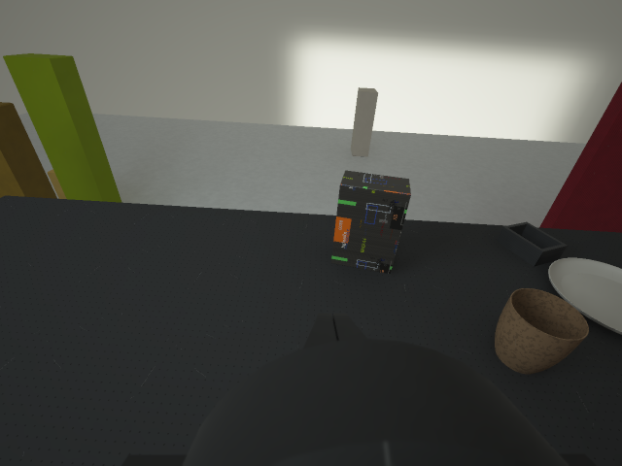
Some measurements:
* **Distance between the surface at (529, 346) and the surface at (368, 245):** 21.9 cm
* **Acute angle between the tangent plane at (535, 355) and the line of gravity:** 5 deg
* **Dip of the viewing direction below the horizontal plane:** 34 deg
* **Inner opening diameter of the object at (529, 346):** 6.8 cm
